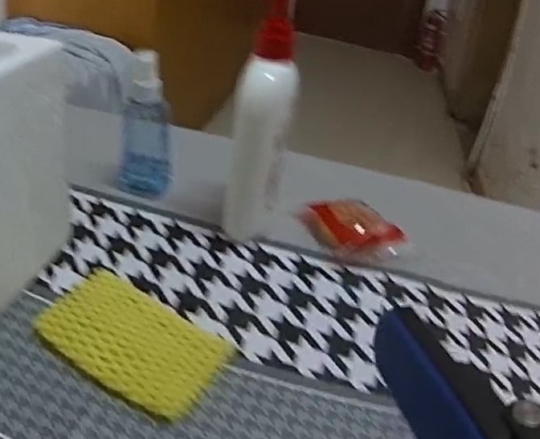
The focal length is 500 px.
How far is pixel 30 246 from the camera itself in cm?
30.6

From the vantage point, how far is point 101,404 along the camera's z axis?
25.9 cm

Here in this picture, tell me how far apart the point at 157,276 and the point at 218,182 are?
0.139m

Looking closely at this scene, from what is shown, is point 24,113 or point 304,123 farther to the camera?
point 304,123

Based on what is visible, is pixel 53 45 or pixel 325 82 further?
pixel 325 82

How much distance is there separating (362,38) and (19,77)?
3.730 metres

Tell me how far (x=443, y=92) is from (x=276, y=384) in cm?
315.5

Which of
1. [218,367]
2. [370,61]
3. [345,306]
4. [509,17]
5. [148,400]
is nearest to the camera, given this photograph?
[148,400]

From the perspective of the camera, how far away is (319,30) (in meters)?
3.667

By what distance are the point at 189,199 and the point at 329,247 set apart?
0.432 ft

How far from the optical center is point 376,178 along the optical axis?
514 millimetres

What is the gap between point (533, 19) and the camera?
1.550 m

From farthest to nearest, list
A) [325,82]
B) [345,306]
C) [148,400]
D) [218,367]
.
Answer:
[325,82] → [345,306] → [218,367] → [148,400]

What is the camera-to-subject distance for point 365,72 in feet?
10.337

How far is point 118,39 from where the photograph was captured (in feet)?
4.632

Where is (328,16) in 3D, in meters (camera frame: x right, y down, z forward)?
(0.499, -1.546, 3.590)

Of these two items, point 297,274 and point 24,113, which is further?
point 297,274

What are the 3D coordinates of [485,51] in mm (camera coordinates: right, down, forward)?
(1240, -879, 2448)

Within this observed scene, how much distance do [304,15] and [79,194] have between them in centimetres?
358.9

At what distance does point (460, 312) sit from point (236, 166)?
0.211 m

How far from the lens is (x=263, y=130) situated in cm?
34.2

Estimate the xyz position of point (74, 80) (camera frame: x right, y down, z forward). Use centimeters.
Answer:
(-51.2, -36.6, 119.3)

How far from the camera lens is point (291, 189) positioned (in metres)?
0.475
